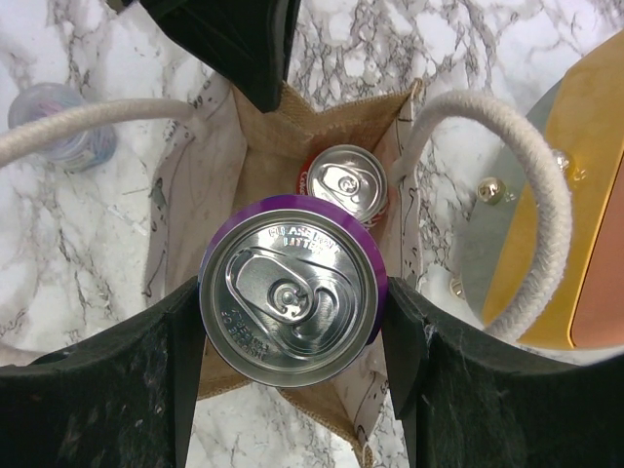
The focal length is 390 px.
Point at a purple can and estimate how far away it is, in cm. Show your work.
Location: (293, 280)
Edges: (292, 195), (292, 386)
Apparent size = 386 − 195 = 191 px
Real size ≈ 6.0 cm
Distance from the camera = focal length × real size ÷ apparent size = 390 × 6.0 ÷ 191 = 12.3 cm
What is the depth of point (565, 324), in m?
0.201
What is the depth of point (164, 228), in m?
0.222
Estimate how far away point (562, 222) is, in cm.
11.6
